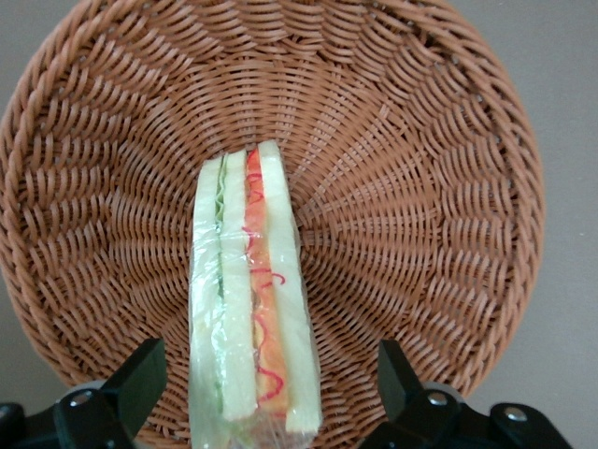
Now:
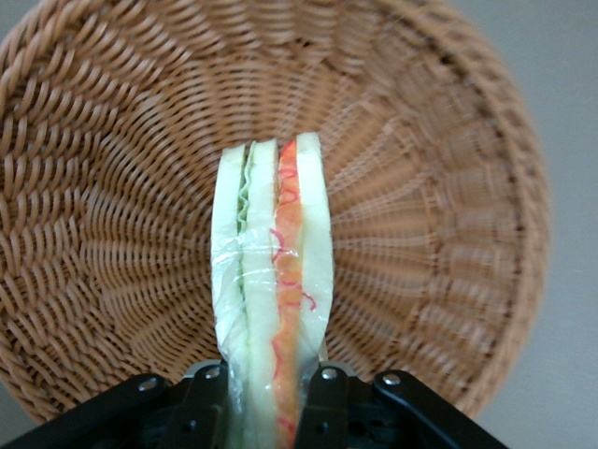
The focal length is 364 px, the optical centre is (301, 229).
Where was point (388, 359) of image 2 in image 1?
[400, 331]
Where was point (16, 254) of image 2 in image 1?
[54, 258]
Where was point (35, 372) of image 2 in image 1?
[81, 361]
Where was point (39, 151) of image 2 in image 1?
[65, 162]
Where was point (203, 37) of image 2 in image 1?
[202, 43]
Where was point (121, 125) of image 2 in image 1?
[136, 132]
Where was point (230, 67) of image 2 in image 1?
[229, 69]
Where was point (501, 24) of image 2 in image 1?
[486, 0]
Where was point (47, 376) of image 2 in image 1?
[91, 364]
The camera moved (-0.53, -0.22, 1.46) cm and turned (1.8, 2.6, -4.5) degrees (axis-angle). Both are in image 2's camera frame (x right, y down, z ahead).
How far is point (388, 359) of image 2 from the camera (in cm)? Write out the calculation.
In image 1: (400, 331)
Lens distortion: small
Without the rotation = (400, 331) rotated by (-1.8, -2.6, 4.5) degrees = (375, 349)
Parallax in x = 375 - 388 = -13 px
Pixels from centre = 375 - 301 = 74 px
Depth = (focal length * move right - pixels from centre * move ahead) / parallax = (364 * (-0.53) - 74 * 1.46) / (-13) = (-192.92 - 108.04) / (-13) = -300.96 / (-13) = 23.2 cm
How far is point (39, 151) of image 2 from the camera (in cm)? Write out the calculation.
In image 1: (65, 162)
Lens distortion: small
Without the rotation = (65, 162) rotated by (-1.8, -2.6, 4.5) degrees = (48, 152)
Parallax in x = 48 - 39 = 9 px, too small to triangulate
Estimated depth ~ 18.7 cm
